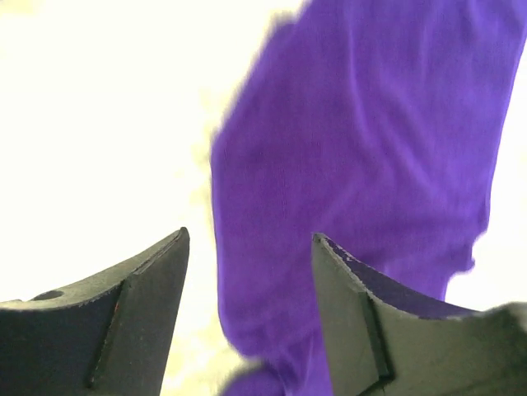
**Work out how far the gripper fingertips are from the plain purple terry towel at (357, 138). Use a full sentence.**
Measured at the fingertips, my distance to the plain purple terry towel is 6.5 inches.

